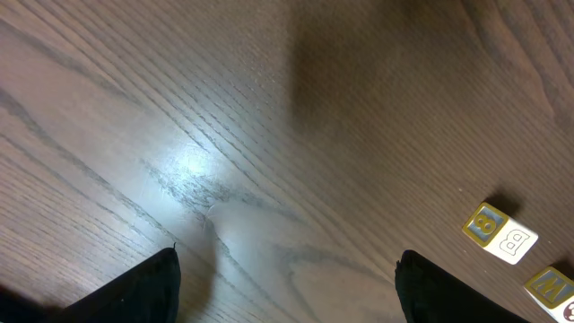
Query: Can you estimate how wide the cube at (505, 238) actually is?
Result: Around 2.8 cm across.
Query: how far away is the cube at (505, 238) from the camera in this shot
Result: It's about 20.9 cm away.
